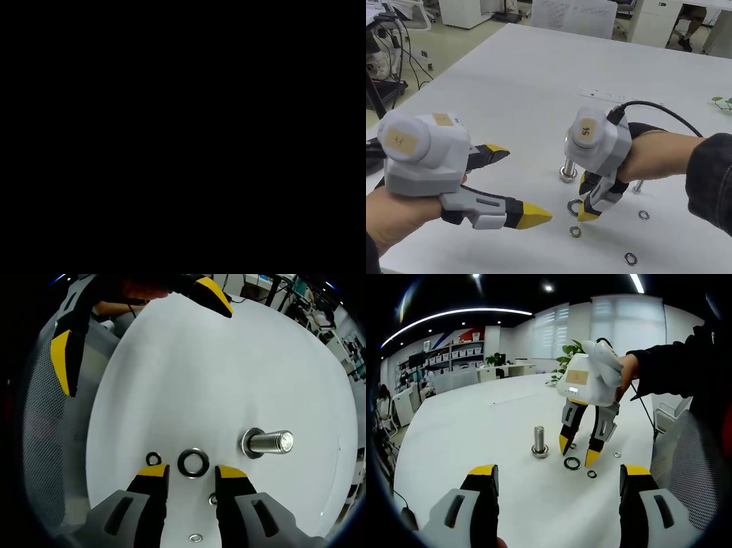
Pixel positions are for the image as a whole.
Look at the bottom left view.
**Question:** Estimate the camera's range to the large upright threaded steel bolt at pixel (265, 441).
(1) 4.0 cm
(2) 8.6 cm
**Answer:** 2

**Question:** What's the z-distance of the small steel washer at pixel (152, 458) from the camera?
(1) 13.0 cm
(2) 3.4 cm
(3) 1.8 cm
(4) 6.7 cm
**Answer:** 1

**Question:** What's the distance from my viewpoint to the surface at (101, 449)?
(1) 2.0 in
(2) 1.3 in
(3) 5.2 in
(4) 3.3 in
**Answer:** 3

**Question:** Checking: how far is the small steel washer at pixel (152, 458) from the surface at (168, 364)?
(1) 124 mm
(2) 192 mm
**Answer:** 1

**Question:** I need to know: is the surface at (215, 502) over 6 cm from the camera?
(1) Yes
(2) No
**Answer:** 1

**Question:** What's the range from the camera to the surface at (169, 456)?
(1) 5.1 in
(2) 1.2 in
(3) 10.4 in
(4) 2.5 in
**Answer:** 1

